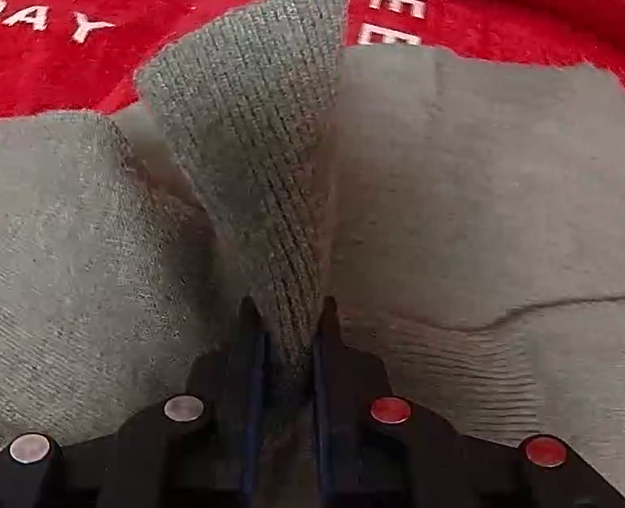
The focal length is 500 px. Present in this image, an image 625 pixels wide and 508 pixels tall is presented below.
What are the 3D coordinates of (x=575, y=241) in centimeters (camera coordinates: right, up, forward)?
(10.4, 0.2, 17.8)

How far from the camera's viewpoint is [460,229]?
176 mm

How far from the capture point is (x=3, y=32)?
246mm

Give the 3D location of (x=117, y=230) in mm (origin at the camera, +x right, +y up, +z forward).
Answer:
(-56, 6, 135)

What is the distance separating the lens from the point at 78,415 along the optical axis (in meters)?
0.111

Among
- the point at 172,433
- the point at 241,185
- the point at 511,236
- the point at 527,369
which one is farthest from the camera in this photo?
the point at 511,236

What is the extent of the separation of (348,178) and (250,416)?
118 millimetres

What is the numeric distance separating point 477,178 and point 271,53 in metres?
0.107

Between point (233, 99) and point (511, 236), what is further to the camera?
point (511, 236)

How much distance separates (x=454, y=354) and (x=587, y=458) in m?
0.061

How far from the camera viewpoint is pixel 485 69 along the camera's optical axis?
0.731 ft

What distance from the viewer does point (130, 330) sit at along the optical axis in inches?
4.85

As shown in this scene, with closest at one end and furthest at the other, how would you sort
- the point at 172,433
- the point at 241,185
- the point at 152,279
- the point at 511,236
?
1. the point at 172,433
2. the point at 241,185
3. the point at 152,279
4. the point at 511,236

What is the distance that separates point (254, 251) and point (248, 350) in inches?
0.90

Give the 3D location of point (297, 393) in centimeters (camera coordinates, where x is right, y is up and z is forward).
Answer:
(-0.3, -3.1, 10.8)

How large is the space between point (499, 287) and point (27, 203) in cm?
15.9

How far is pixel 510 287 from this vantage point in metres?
0.166

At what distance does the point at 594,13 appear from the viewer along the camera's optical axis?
0.233 meters

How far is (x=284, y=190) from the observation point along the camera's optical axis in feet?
0.361

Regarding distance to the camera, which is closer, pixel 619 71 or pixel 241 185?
pixel 241 185

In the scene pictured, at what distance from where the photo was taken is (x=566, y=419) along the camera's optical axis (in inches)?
5.68

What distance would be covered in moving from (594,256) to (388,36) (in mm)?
162
